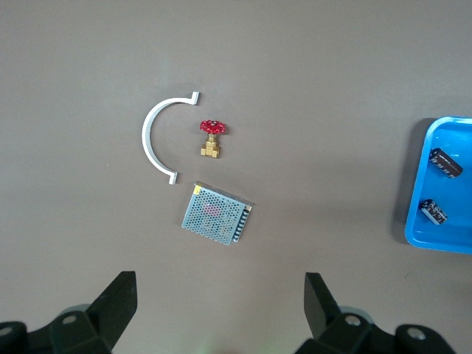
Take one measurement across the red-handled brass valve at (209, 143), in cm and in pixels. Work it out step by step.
Real span ≈ 7.3 cm
Edges: (207, 156), (214, 121)
Span in the image = √((214 - 207)² + (156 - 121)²) = 36 px
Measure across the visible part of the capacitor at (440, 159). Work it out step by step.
Real span ≈ 6.7 cm
Edges: (431, 151), (458, 175)
Span in the image = √((458 - 431)² + (175 - 151)²) = 36 px
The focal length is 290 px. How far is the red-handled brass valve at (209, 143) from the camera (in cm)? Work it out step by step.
Depth = focal length · real span / span in the image = 290 · 7.3 / 36 = 58.8 cm
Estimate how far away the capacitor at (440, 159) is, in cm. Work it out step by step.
Depth = focal length · real span / span in the image = 290 · 6.7 / 36 = 54.0 cm
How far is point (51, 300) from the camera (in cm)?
71.1
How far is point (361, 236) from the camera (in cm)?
61.5
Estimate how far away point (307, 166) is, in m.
0.599
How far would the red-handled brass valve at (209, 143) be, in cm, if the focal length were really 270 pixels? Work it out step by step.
Depth = focal length · real span / span in the image = 270 · 7.3 / 36 = 54.8 cm
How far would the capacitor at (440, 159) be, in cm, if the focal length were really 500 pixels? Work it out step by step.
Depth = focal length · real span / span in the image = 500 · 6.7 / 36 = 93.1 cm
